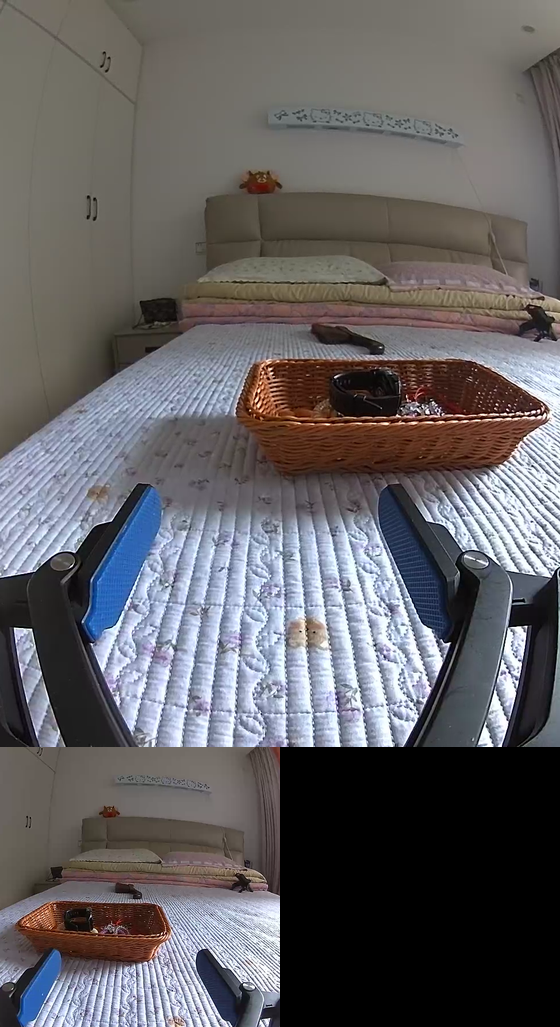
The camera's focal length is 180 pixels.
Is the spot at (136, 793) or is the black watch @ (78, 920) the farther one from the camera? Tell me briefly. The spot at (136, 793) is further.
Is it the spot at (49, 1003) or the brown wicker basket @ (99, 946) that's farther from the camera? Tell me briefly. I think the brown wicker basket @ (99, 946).
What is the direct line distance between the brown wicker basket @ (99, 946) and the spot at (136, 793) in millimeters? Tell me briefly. About 1988 millimeters, straight-line.
